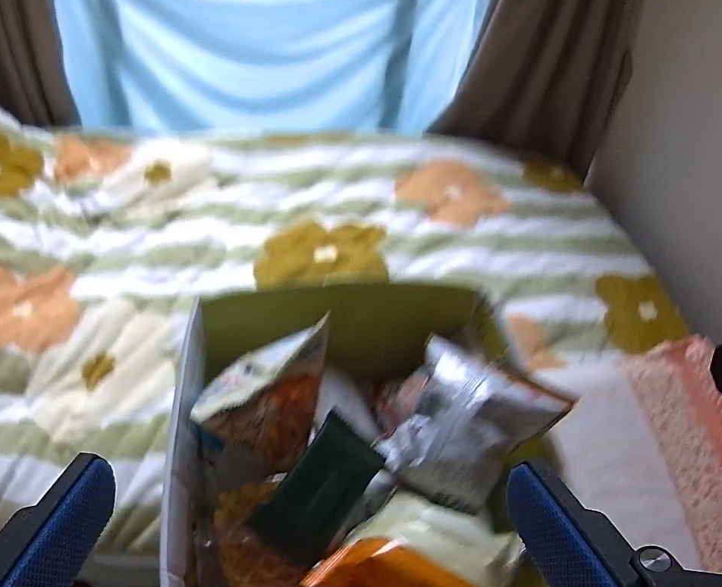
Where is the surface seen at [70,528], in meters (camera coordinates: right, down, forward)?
(-0.063, 0.051, 0.079)

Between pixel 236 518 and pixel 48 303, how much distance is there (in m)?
0.681

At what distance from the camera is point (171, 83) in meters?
1.326

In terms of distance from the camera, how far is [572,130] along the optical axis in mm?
1437

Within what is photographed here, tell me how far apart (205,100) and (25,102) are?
1.958 feet

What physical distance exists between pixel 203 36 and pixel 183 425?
4.485 ft

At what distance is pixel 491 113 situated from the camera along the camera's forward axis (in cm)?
142.2

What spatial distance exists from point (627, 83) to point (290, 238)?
3.982 feet

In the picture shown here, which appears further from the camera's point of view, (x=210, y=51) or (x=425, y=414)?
(x=210, y=51)

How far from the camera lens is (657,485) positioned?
16.87 inches

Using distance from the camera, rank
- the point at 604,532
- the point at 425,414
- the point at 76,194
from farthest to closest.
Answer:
the point at 76,194, the point at 425,414, the point at 604,532

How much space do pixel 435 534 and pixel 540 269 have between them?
33.27 inches

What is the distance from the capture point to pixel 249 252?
897 millimetres

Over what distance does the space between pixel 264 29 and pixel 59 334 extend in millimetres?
1106

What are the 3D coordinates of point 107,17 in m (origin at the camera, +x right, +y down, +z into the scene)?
(-0.753, -0.883, 1.116)

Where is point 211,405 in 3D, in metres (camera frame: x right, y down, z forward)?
(-0.090, 0.067, 0.266)

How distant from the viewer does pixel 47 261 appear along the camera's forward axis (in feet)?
2.575

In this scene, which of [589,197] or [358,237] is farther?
[589,197]

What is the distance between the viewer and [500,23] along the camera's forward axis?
3.812ft

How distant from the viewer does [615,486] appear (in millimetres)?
423

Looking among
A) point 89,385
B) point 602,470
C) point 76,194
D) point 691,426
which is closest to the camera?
point 602,470

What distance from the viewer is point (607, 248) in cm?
109.3

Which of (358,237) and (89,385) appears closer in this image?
(89,385)
